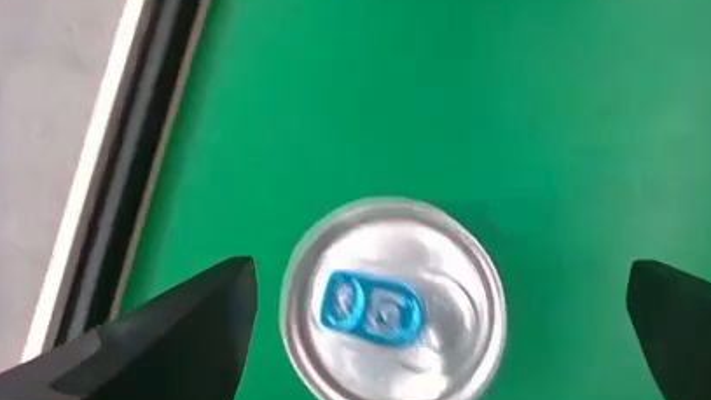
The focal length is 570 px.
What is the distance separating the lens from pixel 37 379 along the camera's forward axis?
64 millimetres

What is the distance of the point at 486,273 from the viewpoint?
0.396 feet

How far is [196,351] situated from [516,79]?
20.6cm

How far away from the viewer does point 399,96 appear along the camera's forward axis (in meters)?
0.261

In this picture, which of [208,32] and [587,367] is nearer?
[587,367]

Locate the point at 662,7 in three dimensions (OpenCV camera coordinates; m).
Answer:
(0.135, -0.084, 0.236)

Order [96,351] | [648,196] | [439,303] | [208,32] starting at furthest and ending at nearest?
1. [208,32]
2. [648,196]
3. [439,303]
4. [96,351]

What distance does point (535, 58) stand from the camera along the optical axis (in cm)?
24.7

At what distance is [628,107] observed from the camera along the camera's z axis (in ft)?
0.779

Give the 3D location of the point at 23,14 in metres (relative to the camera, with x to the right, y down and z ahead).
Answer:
(-0.747, -0.419, 1.306)

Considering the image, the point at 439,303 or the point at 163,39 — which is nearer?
the point at 439,303

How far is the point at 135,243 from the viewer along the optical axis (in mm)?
286

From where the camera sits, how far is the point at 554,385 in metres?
0.240

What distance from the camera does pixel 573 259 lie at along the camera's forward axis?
24.0 cm

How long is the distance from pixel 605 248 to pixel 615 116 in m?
0.058

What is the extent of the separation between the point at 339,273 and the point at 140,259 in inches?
7.52

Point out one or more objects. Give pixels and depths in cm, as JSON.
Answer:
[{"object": "slim blue can", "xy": [392, 311], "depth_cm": 12.4}]

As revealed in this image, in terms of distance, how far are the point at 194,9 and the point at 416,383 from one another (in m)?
0.227
